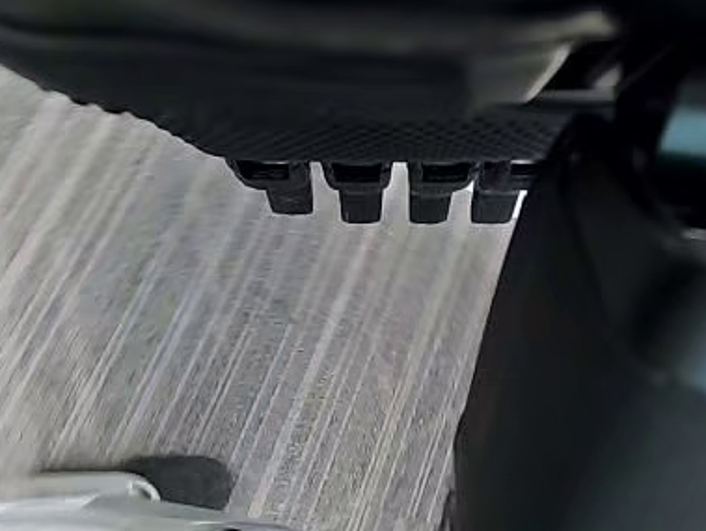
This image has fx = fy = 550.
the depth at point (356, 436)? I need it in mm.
Maybe 649 millimetres.
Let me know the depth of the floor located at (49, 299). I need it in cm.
It's roughly 59.1 centimetres from the lens.
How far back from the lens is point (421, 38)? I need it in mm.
I'd estimate 52 millimetres.
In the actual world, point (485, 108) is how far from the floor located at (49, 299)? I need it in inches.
It's about 24.4 inches.
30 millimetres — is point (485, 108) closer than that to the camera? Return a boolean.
False
